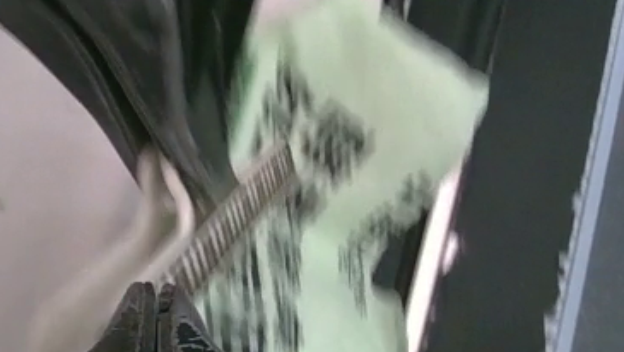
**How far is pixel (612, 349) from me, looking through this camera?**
Pixel (612, 349) sits about 15.3 inches away.

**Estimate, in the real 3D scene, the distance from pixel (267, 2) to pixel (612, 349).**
It comes to 10.1 inches.

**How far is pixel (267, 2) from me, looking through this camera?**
Its depth is about 17.1 inches.

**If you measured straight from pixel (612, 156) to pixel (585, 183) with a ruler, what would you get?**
roughly 0.8 inches

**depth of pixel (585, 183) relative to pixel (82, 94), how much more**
Approximately 9.7 inches.

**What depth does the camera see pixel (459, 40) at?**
About 17.0 inches from the camera.

